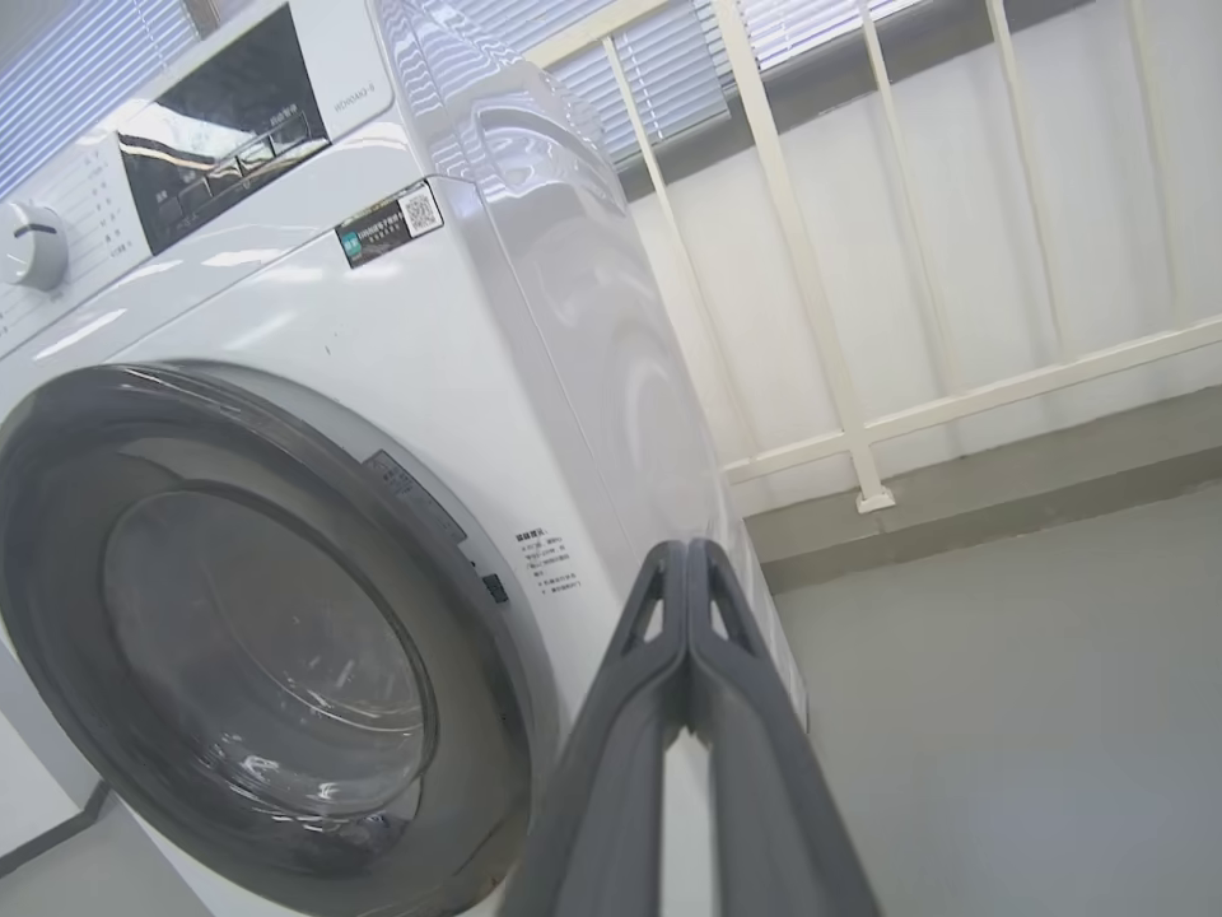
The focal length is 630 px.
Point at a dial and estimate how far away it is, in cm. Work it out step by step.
Pixel: (32, 246)
Edges: (31, 204), (31, 287)
Size in pixels = 287 - 204 = 83 px
Actual size ~ 5.4 cm
Depth = focal length * actual size / size in pixels = 630 * 5.4 / 83 = 41.0 cm
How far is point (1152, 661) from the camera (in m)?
0.707
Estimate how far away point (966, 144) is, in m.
0.999
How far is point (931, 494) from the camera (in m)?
1.169
